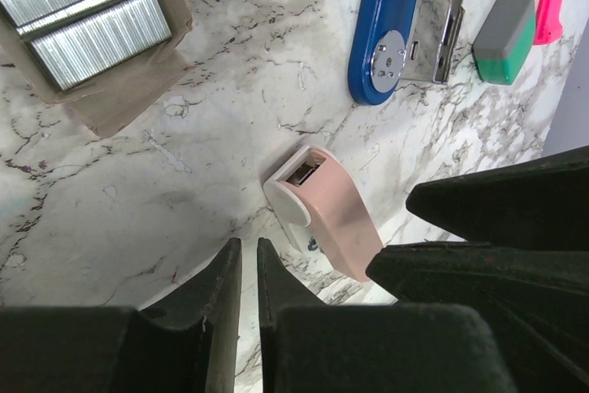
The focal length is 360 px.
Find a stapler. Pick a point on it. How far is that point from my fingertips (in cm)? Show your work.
Where the fingertips would meet: at (249, 245), depth ≈ 14.9 cm
Stapler: at (406, 30), depth ≈ 16.5 cm
Forward = object depth - fingertip depth = 16.5 - 14.9 = 1.6 cm
Right of the fingertips ≈ 7.3 cm
Down from the fingertips ≈ -9.9 cm
Straight-line distance = √(forward² + right² + down²) = √(1.6² + 7.3² + (-9.9)²) = 12.4 cm
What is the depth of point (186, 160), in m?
0.128
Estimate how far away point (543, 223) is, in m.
0.119
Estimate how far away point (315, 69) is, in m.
0.154
